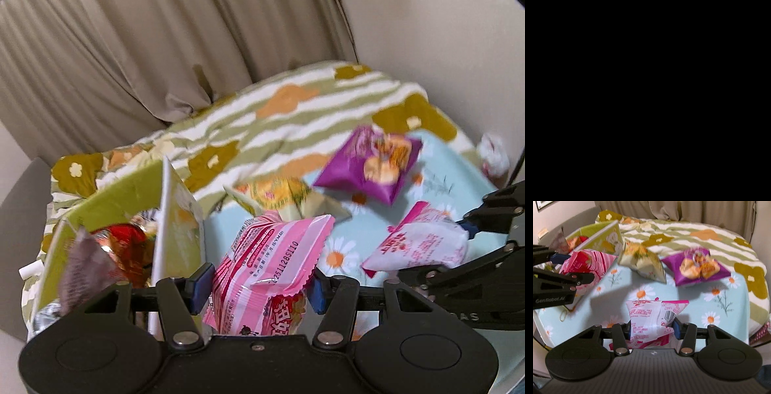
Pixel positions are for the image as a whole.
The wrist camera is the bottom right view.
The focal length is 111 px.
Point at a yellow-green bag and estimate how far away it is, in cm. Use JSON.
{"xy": [643, 263], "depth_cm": 22.7}
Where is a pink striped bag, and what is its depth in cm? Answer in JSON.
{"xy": [592, 263], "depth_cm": 14.3}
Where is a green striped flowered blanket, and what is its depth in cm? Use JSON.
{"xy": [696, 233], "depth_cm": 75.9}
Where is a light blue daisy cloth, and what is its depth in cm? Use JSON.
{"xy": [726, 297], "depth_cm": 21.3}
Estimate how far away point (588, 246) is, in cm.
22.7
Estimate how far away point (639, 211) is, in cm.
118.1
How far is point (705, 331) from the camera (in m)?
0.09
